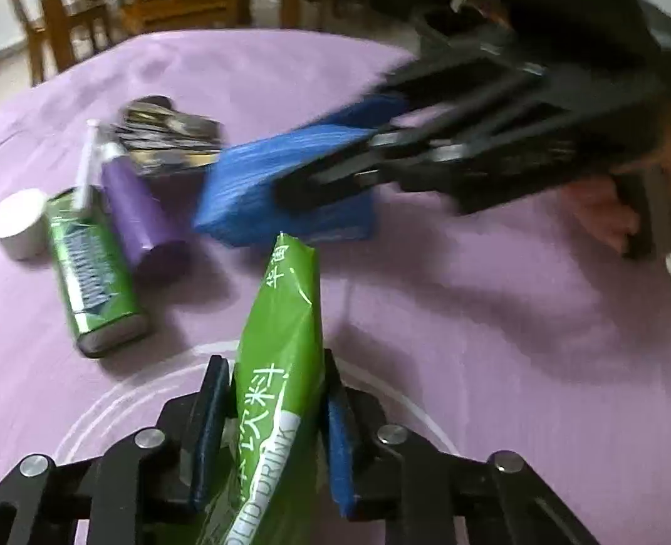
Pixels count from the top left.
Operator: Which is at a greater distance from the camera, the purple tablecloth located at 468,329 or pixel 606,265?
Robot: pixel 606,265
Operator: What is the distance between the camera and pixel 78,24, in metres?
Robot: 1.384 m
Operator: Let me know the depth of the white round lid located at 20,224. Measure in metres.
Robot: 0.127 m
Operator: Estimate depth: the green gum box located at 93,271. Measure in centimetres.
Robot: 12.1 cm
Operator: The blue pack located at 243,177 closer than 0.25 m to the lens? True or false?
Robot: true
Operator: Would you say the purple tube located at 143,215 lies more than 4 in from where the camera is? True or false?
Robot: true
